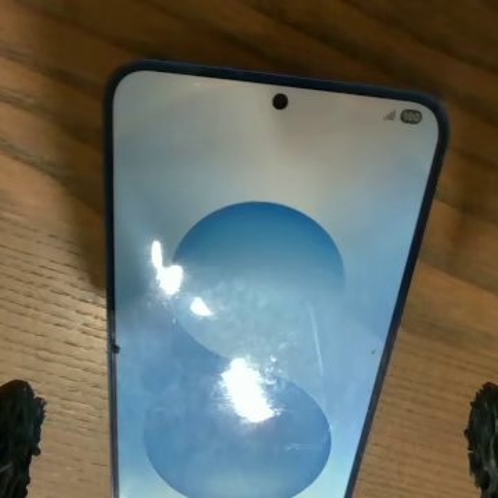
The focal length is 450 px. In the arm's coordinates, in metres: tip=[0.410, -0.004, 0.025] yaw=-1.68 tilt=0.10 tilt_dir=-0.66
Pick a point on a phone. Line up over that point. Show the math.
Phone: pixel (271, 174)
Spot straight below the gripper: (249, 343)
Gap right in the image ~ 0.005 m
Gap up in the image ~ 0.046 m
Image right, in the arm's axes = (cos(yaw), sin(yaw)) = (cos(-1.68), sin(-1.68)) = (-0.109, -0.994)
Image up, in the arm's axes = (-sin(yaw), cos(yaw)) = (0.994, -0.109)
Move = gap right * image right + gap up * image up = 0.005 * (-0.109, -0.994) + 0.046 * (0.994, -0.109) = (0.045, -0.010) m
Goal = tip + move = (0.410, -0.004) + (0.045, -0.010) = (0.455, -0.014) m
Length of the move = sqrt(0.045**2 + (-0.010)**2) = 0.046 m
Lined up already (within 0.02 m)? 0.046 >= 0.02, so no
